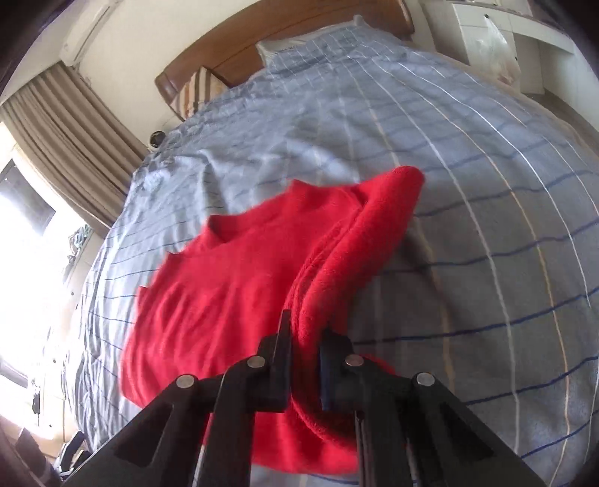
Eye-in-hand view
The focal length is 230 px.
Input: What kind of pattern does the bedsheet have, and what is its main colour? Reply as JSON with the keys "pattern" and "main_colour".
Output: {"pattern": "checked lines", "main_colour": "grey-blue"}
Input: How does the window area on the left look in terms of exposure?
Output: Very bright and overexposed
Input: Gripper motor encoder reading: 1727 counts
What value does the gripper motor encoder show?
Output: 1727 counts
Input: Give the depth of the surface at (448, 342) relative to the camera.
Output: 11.1 cm.
Input: For this image, determine the depth of the red sweater at (240, 285).
Output: 19.6 cm.
Input: Determine whether the surface at (482, 269) is located at a distance greater than 6 cm from the camera.
Output: Yes.
Input: So how much further back is the surface at (380, 160) than the surface at (380, 228), then?
Output: 9.4 cm.
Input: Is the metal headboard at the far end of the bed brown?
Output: The headboard is brown, but it looks like wood rather than metal.
